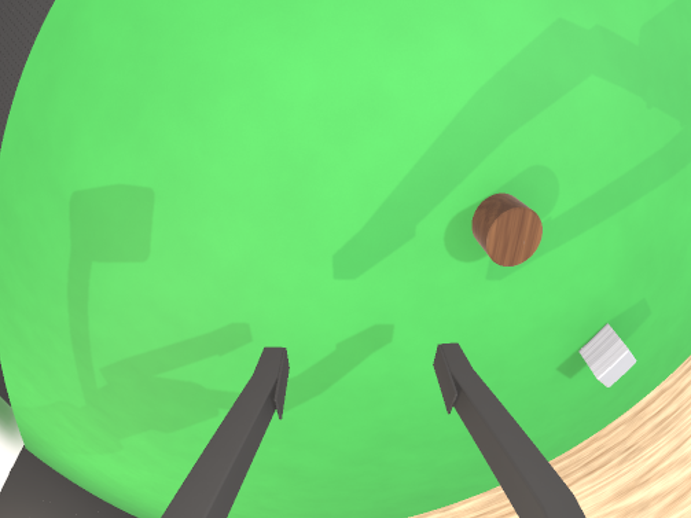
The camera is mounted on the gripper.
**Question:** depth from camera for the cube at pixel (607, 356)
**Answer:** 0.174 meters

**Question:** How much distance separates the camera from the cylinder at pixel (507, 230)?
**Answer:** 0.129 meters

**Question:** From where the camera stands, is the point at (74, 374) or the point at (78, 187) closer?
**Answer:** The point at (78, 187)

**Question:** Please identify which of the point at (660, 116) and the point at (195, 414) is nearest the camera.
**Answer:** The point at (660, 116)

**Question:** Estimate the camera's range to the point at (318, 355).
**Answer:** 0.195 meters

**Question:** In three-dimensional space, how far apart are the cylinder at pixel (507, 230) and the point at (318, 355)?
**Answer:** 0.135 meters

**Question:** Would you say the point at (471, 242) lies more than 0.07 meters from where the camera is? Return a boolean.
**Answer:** True

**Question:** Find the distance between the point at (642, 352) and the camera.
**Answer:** 0.215 meters

